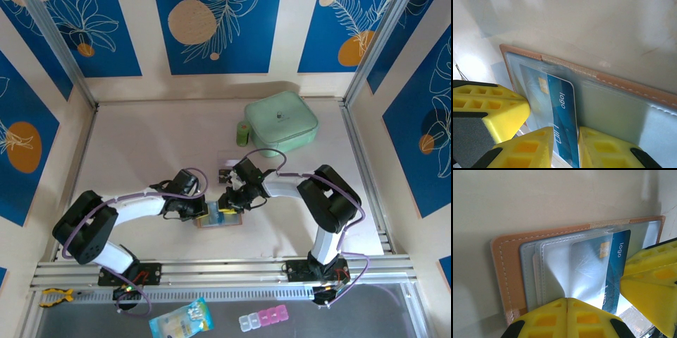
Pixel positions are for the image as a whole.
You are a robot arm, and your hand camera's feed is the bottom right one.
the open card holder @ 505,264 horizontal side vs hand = left
